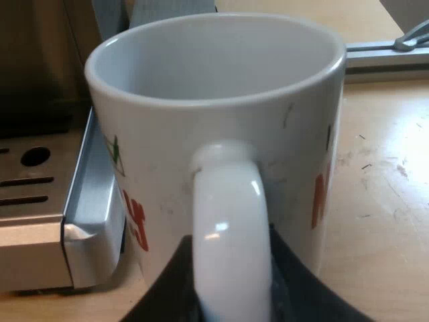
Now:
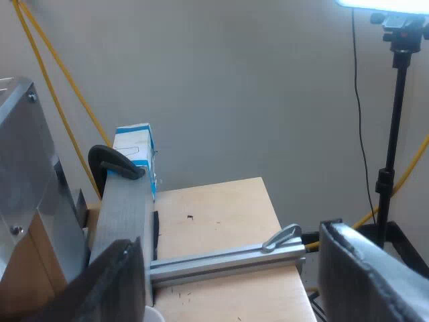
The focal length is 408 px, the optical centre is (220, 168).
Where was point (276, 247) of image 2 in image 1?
[417, 45]
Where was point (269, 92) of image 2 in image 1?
out of view
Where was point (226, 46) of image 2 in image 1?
out of view
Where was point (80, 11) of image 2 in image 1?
out of view
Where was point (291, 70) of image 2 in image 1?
out of view
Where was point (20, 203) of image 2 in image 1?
out of view
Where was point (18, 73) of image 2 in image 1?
out of view
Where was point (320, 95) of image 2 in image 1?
out of view
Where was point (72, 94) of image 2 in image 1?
out of view
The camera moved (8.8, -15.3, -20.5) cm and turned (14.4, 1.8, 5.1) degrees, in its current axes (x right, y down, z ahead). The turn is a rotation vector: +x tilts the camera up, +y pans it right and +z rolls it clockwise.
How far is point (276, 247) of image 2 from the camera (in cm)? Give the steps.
Same point in image 1: (417, 45)
Lens distortion: small
Without the rotation = (417, 45) rotated by (-14.4, -1.8, -5.1) degrees = (386, 137)
Parallax in x = 386 - 276 = 110 px
Pixels from centre = 386 - 220 = 166 px
Depth = (focal length * move right - pixels from centre * move ahead) / parallax = (408 * 8.8 - 166 * (-20.5)) / 110 = (3590.4 - (-3403)) / 110 = 6993.4 / 110 = 63.6 cm
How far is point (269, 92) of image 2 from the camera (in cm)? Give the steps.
Same point in image 1: out of view, so can't triangulate
Depth: about 132.6 cm
